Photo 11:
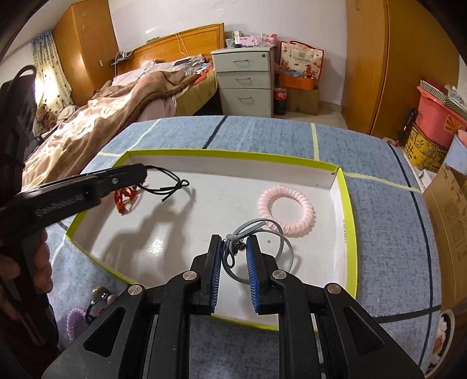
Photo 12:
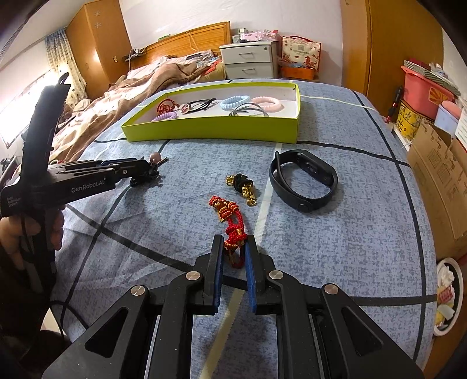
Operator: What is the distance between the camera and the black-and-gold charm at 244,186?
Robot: roughly 15.2 cm
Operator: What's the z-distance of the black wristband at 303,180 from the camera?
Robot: roughly 15.7 cm
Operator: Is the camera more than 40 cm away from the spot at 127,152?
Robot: no
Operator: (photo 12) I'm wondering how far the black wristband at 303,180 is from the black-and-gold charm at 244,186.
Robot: roughly 5.6 cm
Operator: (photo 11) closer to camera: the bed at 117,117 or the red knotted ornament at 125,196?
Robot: the red knotted ornament
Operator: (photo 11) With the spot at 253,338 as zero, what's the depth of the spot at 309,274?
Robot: roughly 2.5 cm
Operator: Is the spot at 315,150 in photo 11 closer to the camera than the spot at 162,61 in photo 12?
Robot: yes
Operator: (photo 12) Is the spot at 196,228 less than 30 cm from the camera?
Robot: yes
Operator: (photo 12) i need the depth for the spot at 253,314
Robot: roughly 9.3 cm
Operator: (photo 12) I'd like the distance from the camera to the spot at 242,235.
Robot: roughly 11.1 cm
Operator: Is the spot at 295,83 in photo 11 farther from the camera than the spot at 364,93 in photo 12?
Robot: yes
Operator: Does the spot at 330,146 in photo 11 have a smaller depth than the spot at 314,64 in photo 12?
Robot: yes
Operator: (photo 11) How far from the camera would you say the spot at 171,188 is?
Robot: roughly 20.4 cm
